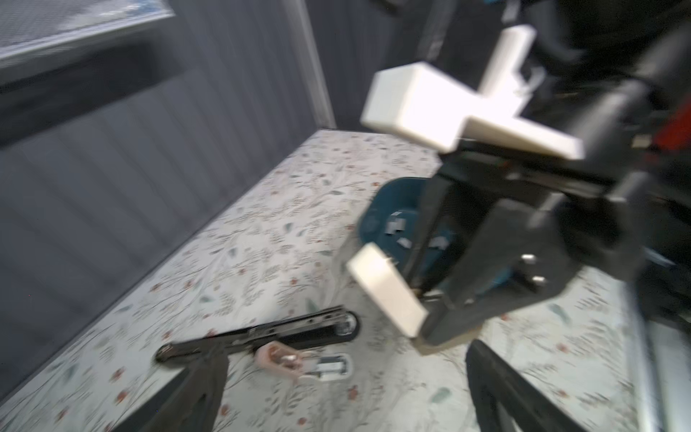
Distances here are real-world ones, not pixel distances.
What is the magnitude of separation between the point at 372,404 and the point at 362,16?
0.744 meters

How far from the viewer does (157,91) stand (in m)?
0.482

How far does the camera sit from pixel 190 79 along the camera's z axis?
0.524m

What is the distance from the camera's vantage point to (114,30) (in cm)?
32.8

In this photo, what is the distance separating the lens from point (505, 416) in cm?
7.7

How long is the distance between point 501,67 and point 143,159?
616mm

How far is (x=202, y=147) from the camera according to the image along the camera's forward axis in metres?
0.575

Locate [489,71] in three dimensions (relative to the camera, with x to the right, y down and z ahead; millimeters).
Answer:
(50, -47, 85)

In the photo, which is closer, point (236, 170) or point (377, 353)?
point (377, 353)

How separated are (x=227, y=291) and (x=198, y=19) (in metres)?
0.531

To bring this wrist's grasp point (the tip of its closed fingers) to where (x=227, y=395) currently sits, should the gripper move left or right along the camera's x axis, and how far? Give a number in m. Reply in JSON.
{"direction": "left", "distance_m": 0.150}

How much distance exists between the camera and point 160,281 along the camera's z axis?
48.1 cm

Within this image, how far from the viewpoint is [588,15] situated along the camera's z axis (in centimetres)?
10.9

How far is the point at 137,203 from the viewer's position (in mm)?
495

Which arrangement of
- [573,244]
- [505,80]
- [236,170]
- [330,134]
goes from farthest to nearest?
[330,134], [236,170], [573,244], [505,80]

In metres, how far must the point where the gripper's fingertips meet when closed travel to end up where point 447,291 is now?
0.064

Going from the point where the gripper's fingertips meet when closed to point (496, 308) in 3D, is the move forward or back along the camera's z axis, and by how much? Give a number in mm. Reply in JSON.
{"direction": "forward", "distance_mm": 32}

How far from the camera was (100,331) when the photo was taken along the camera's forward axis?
1.402ft

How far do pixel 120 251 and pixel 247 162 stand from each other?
0.332m

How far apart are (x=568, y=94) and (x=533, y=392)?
0.137 metres

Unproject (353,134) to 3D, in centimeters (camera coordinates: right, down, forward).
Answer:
(2.2, -23.3, 74.0)

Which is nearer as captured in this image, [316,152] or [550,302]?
[550,302]

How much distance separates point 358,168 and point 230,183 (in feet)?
1.133

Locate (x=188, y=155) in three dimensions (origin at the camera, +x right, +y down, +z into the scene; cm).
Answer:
(-36.0, -12.8, 55.2)

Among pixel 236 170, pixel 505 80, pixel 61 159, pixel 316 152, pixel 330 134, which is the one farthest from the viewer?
pixel 330 134

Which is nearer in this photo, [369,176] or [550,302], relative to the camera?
[550,302]

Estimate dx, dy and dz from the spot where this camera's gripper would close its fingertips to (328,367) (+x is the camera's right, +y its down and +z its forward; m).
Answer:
(-0.020, 0.118, 0.195)
